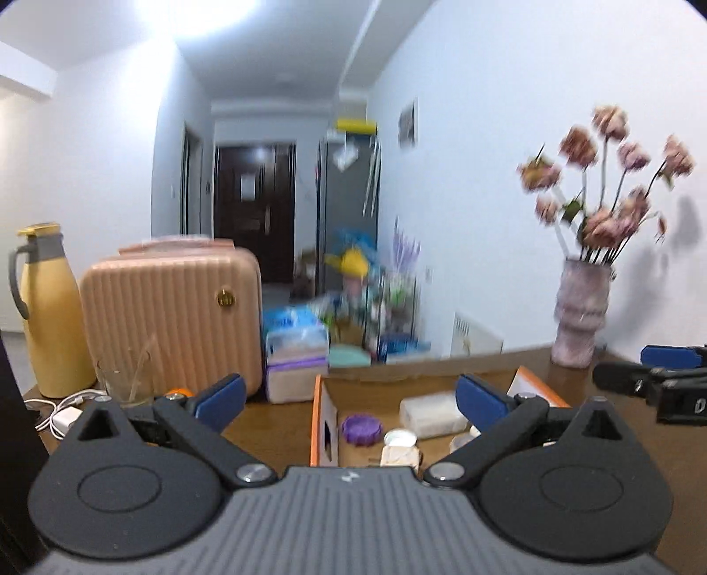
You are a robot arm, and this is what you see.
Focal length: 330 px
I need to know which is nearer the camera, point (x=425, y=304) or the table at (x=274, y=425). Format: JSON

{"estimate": "table at (x=274, y=425)"}

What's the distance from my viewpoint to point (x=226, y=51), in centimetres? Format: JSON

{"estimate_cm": 240}

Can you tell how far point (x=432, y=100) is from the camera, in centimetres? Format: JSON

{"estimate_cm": 176}

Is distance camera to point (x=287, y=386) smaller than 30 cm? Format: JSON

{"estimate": false}

